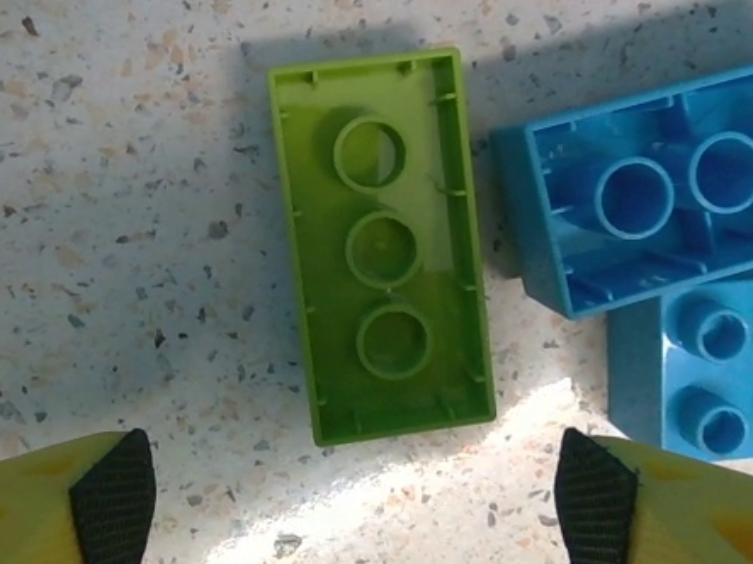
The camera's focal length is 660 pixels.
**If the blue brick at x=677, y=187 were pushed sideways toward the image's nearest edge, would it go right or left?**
right

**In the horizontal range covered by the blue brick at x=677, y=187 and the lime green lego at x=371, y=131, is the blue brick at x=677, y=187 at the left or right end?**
right

